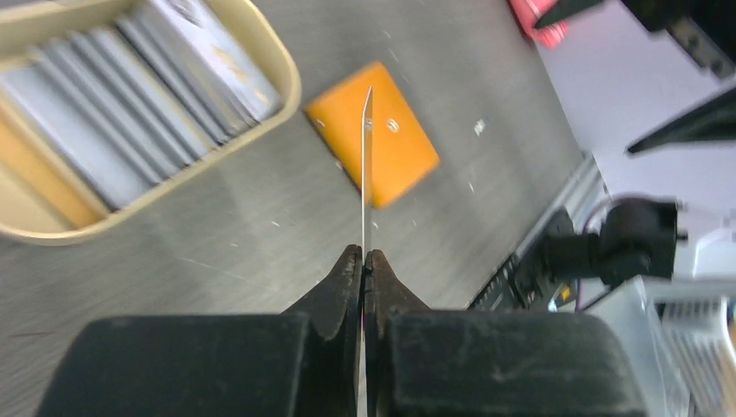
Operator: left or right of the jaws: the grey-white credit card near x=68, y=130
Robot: left
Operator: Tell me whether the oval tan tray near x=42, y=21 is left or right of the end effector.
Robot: left
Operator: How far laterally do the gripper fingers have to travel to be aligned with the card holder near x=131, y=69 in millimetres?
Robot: left by 127
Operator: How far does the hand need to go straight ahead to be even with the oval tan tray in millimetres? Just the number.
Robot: 104
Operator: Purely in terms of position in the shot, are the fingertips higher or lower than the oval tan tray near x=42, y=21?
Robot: lower
